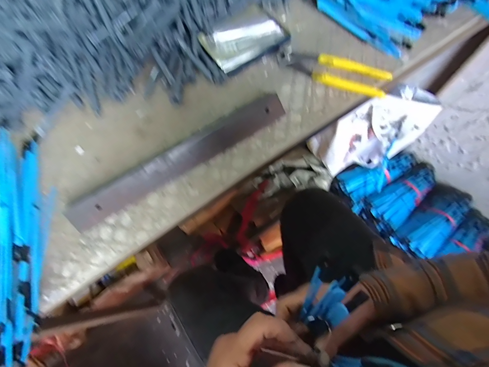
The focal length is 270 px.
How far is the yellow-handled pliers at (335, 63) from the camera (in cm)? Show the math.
Edges: (277, 60), (385, 93)
True size parallel to the image plane ≈ 17.0 cm
Size in pixels = sqrt((385 - 277)^2 + (93 - 60)^2) = 113 px
Distance = focal length * true size / size in pixels = 270 * 17.0 / 113 = 40.6 cm
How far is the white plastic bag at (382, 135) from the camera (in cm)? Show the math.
Edges: (325, 166), (432, 95)
True size parallel to the image plane ≈ 39.3 cm
Size in pixels = sqrt((432 - 325)^2 + (166 - 95)^2) = 128 px
Distance = focal length * true size / size in pixels = 270 * 39.3 / 128 = 82.9 cm
